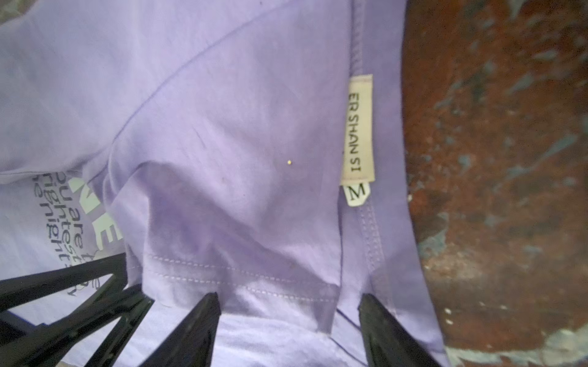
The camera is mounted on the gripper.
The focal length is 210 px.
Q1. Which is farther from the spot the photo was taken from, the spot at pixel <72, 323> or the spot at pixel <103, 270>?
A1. spot at pixel <103, 270>

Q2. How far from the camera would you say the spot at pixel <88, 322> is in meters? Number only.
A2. 0.100

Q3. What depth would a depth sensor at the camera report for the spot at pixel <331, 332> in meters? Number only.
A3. 0.112

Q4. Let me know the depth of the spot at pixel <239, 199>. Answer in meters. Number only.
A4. 0.107

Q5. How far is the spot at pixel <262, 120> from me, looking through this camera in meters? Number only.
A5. 0.092

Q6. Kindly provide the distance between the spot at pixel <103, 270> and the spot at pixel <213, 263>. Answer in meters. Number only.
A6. 0.084

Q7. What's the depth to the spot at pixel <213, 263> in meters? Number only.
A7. 0.104

